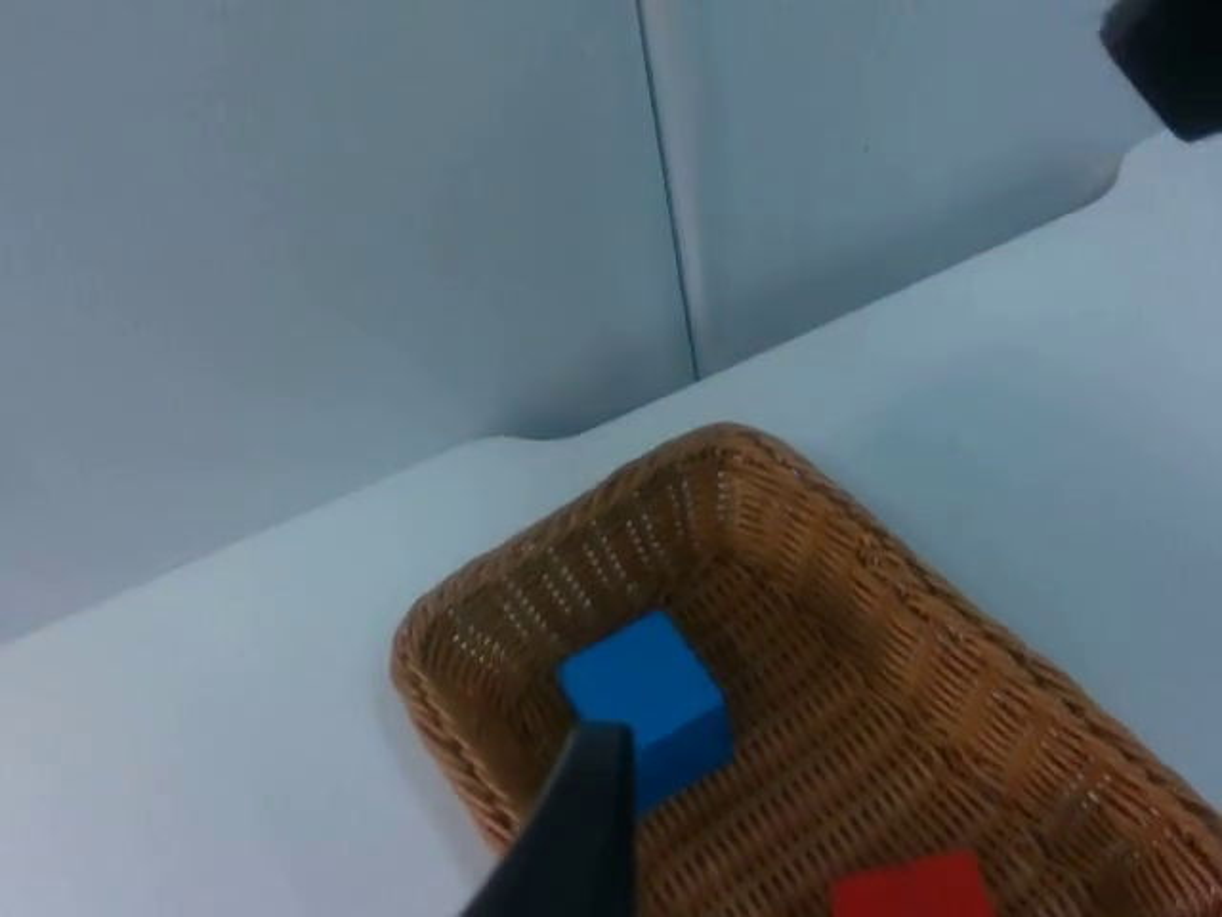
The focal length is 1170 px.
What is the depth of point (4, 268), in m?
0.461
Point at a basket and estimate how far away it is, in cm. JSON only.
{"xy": [905, 734], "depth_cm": 47.5}
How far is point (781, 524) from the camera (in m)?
0.517
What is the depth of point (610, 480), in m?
0.514
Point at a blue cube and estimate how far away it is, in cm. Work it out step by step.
Location: (642, 679)
Edge pixels: (609, 638), (696, 779)
Apparent size = √((696 - 609)² + (779 - 638)²) = 166 px
Actual size ≈ 6.8 cm
Distance = focal length · actual size / apparent size = 1170 · 6.8 / 166 = 47.9 cm
